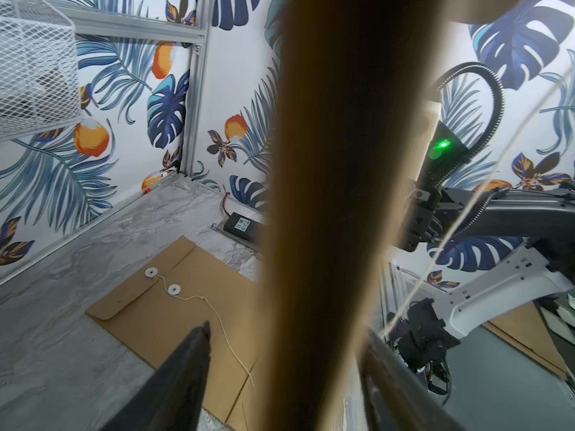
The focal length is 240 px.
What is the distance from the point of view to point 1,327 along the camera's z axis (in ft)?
1.20

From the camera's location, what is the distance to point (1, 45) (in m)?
0.20

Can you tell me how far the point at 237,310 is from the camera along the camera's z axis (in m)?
0.52

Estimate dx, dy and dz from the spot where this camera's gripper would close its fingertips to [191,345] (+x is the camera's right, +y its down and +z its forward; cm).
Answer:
(-3.1, -0.5, -1.4)

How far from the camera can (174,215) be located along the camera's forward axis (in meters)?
0.66

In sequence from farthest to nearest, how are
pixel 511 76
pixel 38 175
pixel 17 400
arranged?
pixel 511 76, pixel 38 175, pixel 17 400

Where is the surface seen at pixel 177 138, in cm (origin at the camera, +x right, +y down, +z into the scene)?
(-36.5, -24.1, 78.5)

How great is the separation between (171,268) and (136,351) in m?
0.17

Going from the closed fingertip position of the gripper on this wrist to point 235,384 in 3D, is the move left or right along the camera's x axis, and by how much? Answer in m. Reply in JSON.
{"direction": "left", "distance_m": 0.088}

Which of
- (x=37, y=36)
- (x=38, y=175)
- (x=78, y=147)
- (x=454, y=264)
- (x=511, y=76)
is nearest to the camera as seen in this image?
(x=37, y=36)

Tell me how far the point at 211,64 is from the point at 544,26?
757mm

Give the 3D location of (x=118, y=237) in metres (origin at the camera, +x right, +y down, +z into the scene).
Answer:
(-0.389, 0.048, 0.550)

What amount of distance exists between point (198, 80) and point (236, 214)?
1.243ft

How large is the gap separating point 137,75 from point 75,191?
0.884 feet

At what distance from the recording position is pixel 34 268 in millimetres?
441

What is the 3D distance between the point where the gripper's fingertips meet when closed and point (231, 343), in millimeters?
426

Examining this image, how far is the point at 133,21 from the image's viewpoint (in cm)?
41.5

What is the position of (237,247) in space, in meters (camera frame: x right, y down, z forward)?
(-0.137, 0.079, 0.655)

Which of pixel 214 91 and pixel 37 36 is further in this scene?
pixel 214 91

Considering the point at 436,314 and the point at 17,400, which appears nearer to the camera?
the point at 17,400

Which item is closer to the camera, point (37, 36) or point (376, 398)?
point (376, 398)

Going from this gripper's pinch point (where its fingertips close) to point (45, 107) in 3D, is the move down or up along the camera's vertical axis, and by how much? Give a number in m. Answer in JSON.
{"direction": "up", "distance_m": 0.159}

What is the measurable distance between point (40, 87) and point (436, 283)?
1005 mm

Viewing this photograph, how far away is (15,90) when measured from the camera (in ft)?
0.74

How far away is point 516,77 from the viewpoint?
0.51m

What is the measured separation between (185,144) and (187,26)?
12.88 inches

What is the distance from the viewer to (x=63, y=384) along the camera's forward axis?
1.140 feet
